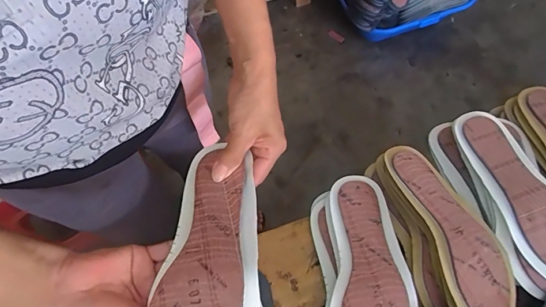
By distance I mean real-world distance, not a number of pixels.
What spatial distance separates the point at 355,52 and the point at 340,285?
127.9cm

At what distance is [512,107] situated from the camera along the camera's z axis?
0.540m

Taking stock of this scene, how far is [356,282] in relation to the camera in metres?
0.435

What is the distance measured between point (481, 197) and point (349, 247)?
0.195m

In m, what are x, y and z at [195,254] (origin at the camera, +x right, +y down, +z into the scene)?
(-0.069, 0.090, 0.328)

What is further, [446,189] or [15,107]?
[446,189]

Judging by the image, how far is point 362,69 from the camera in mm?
1475

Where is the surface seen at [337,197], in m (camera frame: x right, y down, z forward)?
(0.089, 0.060, 0.496)

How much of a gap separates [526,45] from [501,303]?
4.976ft

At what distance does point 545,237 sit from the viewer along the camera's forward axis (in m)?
0.437

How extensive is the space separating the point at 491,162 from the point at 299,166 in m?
0.878

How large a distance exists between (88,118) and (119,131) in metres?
0.070

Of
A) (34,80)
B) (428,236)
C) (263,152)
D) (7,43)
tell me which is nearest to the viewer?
(7,43)

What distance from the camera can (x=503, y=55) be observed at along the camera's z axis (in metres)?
1.575

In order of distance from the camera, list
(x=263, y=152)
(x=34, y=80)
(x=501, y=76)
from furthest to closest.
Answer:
(x=501, y=76), (x=263, y=152), (x=34, y=80)

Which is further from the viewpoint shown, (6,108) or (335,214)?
(335,214)

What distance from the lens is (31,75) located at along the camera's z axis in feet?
0.575

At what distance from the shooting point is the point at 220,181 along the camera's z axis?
380 millimetres

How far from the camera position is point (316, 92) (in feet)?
4.844

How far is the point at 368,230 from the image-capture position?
1.544 feet

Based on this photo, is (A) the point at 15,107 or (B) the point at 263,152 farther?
(B) the point at 263,152

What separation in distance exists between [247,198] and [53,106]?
0.205 metres

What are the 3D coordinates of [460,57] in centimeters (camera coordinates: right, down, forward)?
(79.4, -40.6, 150.6)
